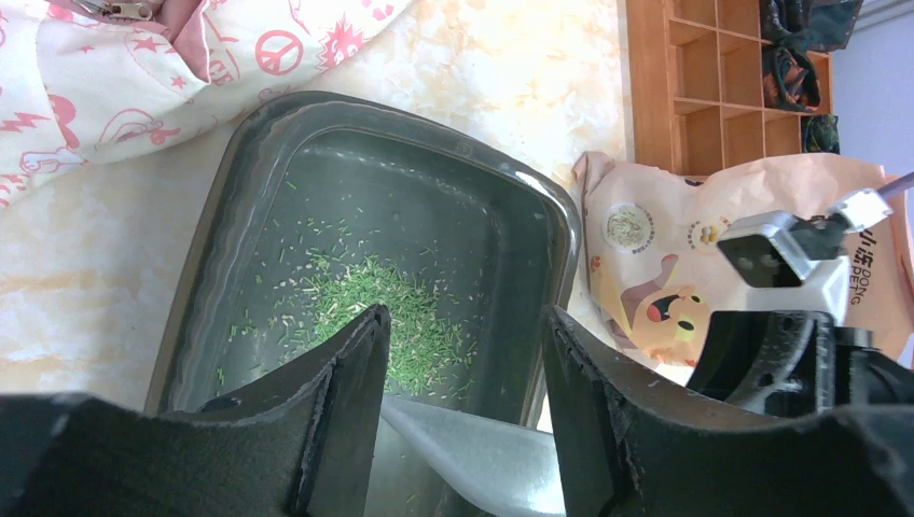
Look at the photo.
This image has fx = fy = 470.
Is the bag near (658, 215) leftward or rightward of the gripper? Right for the bag near (658, 215).
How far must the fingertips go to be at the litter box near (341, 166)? About 25.7 cm from the litter box near (341, 166).
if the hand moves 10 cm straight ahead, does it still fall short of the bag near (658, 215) yes
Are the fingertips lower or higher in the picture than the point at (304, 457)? In the picture, the fingertips appear higher than the point at (304, 457).
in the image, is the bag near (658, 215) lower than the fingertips No.
